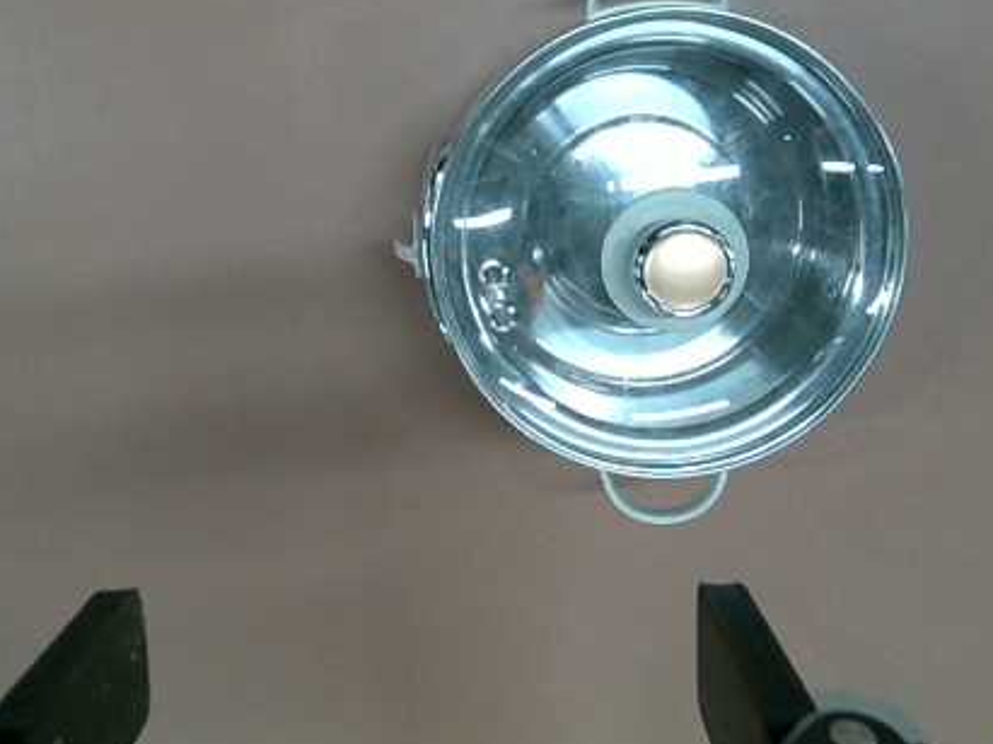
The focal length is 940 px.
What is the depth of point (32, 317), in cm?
62.9
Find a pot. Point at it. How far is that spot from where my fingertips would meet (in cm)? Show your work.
Where the fingertips would meet: at (422, 602), depth ~ 16.4 cm
Pot: at (658, 247), depth ~ 42.7 cm
Forward = object depth - fingertip depth = 42.7 - 16.4 = 26.3 cm
Right of the fingertips ~ 9.0 cm
Down from the fingertips ~ -6.6 cm
Total distance = sqrt(forward**2 + right**2 + down**2) = sqrt(26.3**2 + 9.0**2 + (-6.6)**2) = 28.6 cm
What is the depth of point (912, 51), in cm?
58.3
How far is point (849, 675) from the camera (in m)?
0.654
